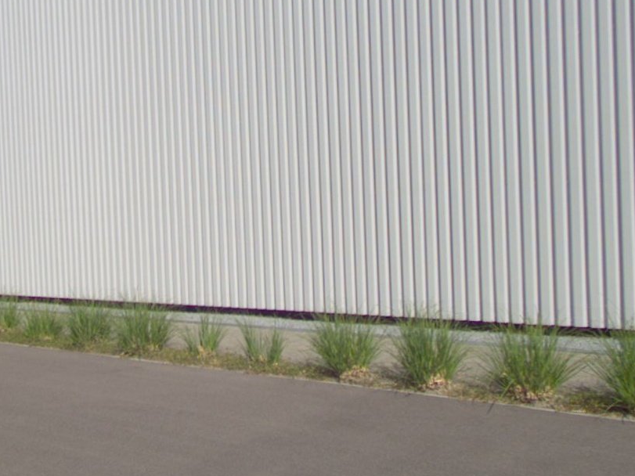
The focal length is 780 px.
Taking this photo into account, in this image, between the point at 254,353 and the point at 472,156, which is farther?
the point at 472,156

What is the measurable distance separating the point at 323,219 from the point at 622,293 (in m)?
3.34

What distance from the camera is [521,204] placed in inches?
333

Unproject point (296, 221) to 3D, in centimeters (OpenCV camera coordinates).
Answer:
(-29, -19, 988)

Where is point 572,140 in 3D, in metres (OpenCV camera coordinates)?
(2.43, -0.93, 8.19)

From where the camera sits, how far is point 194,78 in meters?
10.7

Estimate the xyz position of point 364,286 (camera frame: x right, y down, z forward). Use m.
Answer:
(0.52, 0.56, 9.43)

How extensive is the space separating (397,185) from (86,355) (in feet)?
13.0

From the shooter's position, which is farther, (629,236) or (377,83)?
(377,83)

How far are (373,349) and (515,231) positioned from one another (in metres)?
2.52

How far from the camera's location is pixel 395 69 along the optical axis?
9.10m

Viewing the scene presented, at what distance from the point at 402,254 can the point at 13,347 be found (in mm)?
4734

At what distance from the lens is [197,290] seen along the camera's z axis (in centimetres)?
1081

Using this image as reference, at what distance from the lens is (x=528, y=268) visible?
27.9 feet

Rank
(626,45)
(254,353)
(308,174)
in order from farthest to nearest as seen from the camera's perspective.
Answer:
(308,174) → (626,45) → (254,353)

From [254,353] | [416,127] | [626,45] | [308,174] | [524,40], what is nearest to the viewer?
[254,353]

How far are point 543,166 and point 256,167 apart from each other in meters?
3.52

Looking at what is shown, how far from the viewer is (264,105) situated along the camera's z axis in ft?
33.1

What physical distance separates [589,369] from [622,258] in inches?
95.0

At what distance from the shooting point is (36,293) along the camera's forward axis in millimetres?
12738

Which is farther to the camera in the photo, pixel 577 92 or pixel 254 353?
pixel 577 92

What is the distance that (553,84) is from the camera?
8256 millimetres

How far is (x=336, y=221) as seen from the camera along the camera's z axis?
9.58m
